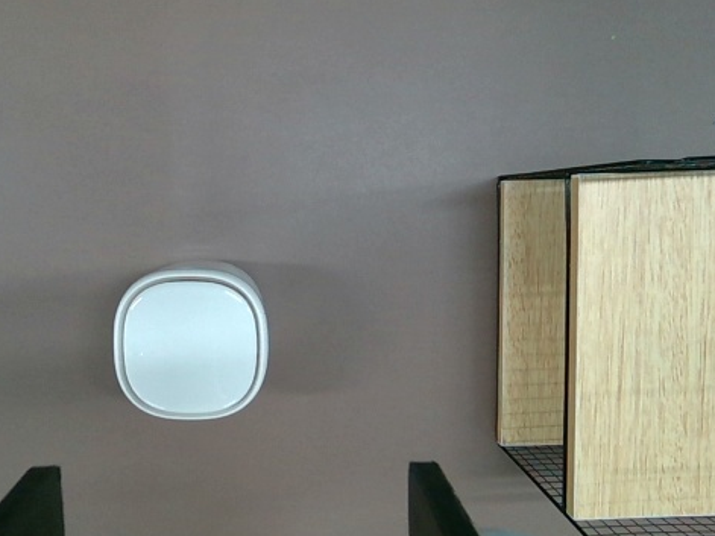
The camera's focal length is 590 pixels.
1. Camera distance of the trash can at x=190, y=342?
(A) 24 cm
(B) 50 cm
B
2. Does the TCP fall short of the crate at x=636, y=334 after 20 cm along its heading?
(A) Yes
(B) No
A
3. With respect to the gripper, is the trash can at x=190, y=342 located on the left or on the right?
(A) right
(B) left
B
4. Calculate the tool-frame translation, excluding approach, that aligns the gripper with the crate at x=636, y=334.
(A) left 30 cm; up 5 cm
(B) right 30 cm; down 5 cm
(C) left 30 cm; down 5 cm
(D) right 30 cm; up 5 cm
B
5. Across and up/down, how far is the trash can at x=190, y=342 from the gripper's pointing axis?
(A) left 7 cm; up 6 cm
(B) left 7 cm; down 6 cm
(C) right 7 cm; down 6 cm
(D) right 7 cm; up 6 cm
B
